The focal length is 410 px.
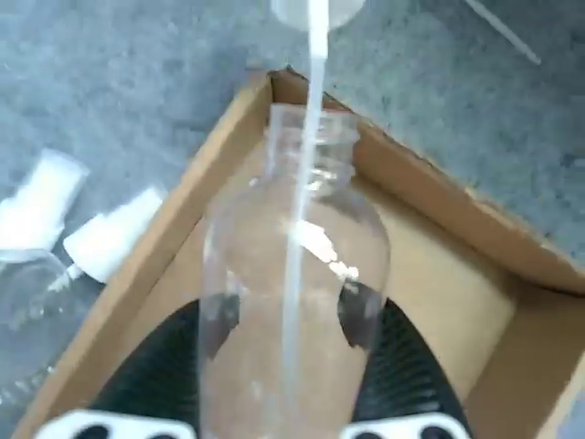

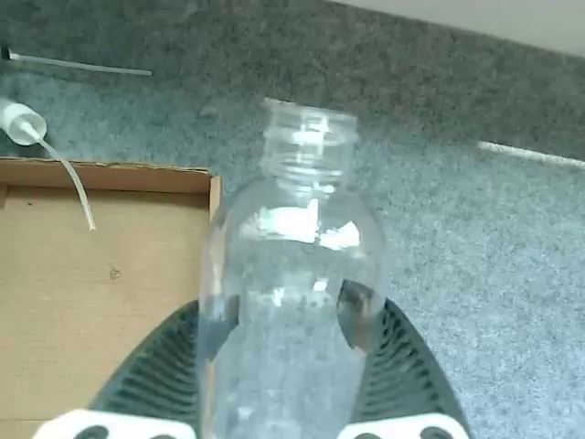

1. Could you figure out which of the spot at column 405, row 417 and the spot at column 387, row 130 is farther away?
spot at column 387, row 130
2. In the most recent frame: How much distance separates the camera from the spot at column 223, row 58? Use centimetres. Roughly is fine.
32
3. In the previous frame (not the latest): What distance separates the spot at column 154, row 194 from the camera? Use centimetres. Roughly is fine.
17
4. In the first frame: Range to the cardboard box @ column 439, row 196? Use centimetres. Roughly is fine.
16
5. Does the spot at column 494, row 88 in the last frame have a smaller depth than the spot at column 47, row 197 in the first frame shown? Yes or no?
no
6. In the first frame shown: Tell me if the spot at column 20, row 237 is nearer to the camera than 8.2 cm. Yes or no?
no
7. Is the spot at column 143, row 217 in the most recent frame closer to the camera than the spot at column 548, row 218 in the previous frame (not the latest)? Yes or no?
no
